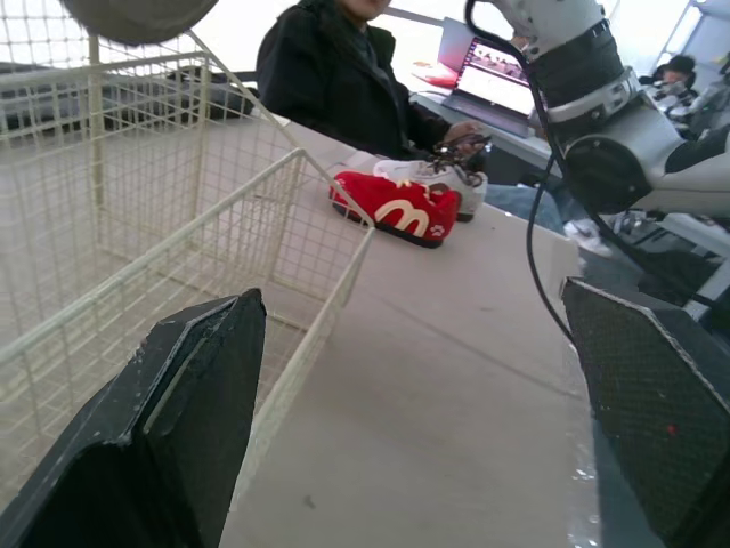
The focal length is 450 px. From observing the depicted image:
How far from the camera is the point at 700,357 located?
0.063m

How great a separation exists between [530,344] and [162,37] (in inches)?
15.47

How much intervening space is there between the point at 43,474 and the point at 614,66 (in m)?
0.363

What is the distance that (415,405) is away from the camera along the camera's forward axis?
1.108 ft

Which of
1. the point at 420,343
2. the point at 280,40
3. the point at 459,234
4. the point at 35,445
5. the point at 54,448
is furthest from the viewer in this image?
the point at 280,40

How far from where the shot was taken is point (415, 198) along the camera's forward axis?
1.789 ft

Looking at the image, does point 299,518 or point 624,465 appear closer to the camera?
point 624,465

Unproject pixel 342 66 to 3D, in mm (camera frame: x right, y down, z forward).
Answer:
(-58, -451, 999)

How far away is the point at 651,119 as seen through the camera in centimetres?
30.8

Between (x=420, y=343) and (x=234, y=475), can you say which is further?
(x=420, y=343)

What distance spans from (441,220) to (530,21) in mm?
271

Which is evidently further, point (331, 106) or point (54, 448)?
point (331, 106)

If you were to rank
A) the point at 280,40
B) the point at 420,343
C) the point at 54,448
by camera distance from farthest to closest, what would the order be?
the point at 280,40, the point at 420,343, the point at 54,448

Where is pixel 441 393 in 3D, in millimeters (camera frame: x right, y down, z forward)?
(58, 98, 357)

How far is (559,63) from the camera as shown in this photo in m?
0.309

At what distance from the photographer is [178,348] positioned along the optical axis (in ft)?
0.222

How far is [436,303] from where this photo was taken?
46.1cm

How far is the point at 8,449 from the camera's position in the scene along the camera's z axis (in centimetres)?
23.1

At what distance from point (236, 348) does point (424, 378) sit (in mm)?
303

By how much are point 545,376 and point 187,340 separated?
1.298 feet

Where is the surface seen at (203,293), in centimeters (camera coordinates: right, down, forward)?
(-13.7, 2.0, 37.4)

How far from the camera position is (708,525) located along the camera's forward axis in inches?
2.53

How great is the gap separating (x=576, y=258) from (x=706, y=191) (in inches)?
15.06
